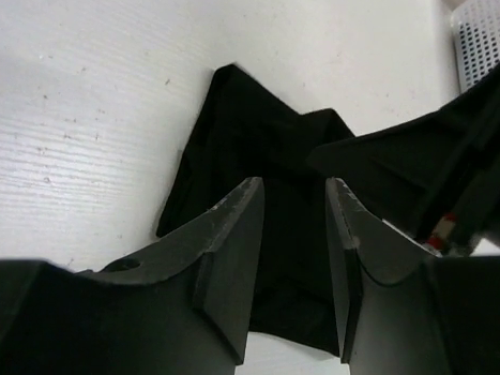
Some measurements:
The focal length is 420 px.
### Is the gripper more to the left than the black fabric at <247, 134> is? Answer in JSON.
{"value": false}

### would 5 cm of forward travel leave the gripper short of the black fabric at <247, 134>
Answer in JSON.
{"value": true}

